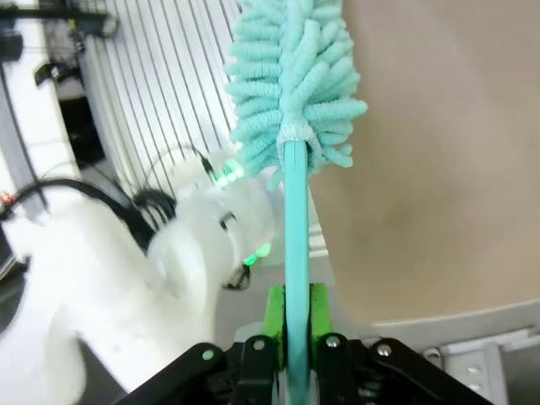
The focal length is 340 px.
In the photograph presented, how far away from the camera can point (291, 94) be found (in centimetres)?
13.7

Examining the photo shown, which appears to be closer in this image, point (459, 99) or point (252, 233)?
point (459, 99)

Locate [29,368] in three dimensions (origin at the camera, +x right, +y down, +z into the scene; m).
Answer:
(-0.240, 0.164, 0.246)

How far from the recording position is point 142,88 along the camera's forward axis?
0.639 meters

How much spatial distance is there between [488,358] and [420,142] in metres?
1.393

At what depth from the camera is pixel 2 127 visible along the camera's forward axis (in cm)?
71.3

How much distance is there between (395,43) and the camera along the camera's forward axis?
334mm

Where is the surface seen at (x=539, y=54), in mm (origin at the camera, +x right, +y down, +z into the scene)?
(305, -169, 269)

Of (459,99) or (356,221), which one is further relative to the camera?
(356,221)

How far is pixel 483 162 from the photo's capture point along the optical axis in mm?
339

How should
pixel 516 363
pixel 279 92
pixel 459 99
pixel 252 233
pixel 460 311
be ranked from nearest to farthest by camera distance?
pixel 279 92 → pixel 459 99 → pixel 460 311 → pixel 252 233 → pixel 516 363

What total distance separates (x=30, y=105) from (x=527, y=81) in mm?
943

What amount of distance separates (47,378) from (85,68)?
0.682m

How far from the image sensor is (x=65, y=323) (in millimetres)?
273

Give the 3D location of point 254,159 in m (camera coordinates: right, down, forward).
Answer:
(-0.007, -0.020, 0.156)

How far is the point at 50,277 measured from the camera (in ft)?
0.881

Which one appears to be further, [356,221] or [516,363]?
[516,363]

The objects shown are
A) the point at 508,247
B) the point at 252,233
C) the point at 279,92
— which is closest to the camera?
the point at 279,92

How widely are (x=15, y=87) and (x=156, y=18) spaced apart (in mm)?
436

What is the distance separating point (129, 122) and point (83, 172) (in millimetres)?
156

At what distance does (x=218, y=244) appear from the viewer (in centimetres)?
44.1

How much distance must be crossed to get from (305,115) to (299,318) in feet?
0.273

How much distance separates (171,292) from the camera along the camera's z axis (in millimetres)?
358
